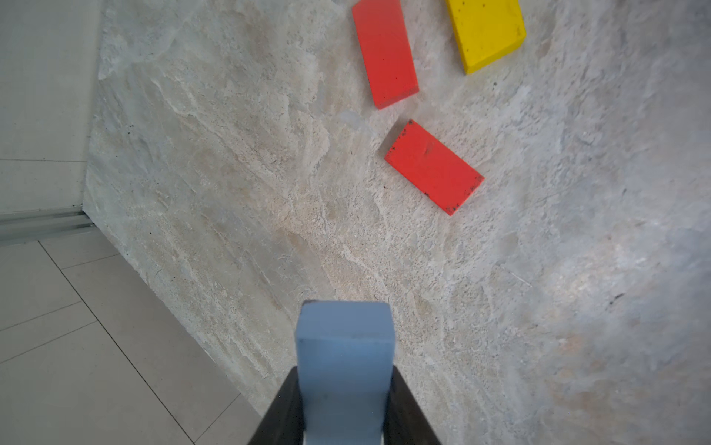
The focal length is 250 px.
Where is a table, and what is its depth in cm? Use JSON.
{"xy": [230, 193], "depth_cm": 25.0}
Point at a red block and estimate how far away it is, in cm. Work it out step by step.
Pixel: (433, 166)
Edge pixels: (396, 138), (468, 197)
Span in pixels = √((468 − 396)² + (197 − 138)²) = 93 px
True span ≈ 5.9 cm
Depth = focal length × true span ÷ span in pixels = 250 × 5.9 ÷ 93 = 15.9 cm
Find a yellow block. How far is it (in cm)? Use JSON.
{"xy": [487, 30], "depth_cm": 13.7}
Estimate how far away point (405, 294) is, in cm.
20.5
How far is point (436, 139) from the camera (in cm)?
15.9
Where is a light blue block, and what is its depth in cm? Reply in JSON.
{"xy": [345, 346], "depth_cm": 6.8}
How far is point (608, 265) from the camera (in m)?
0.151
